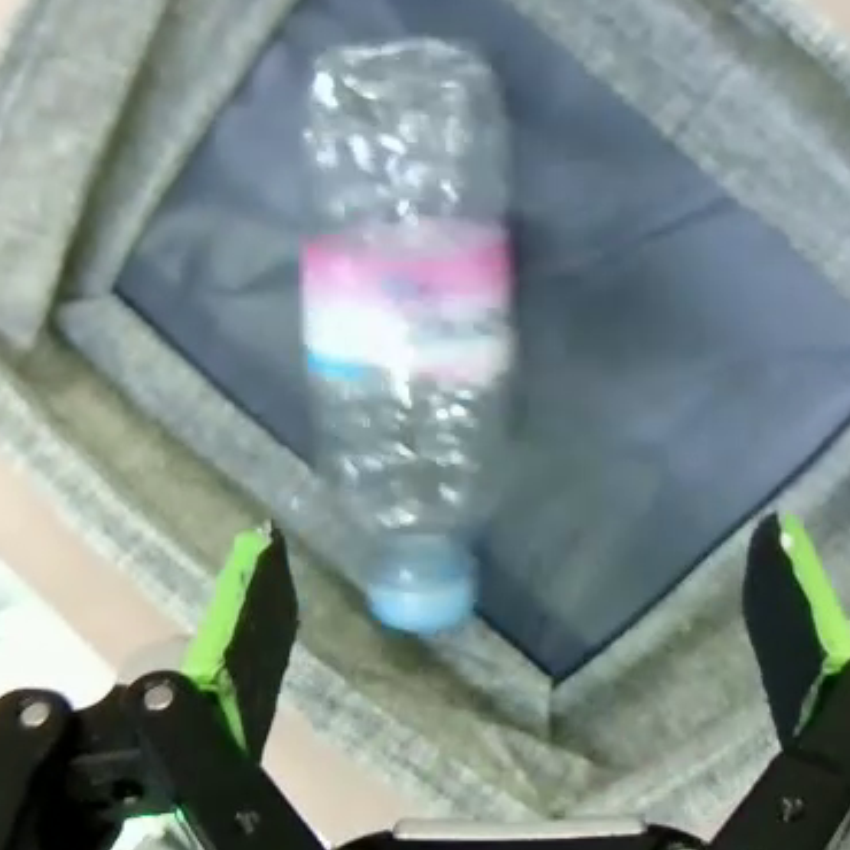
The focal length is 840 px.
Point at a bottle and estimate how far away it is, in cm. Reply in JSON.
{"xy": [405, 251], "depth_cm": 20.3}
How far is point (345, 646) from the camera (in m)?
0.255
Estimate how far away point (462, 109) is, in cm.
20.0
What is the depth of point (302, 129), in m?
0.255
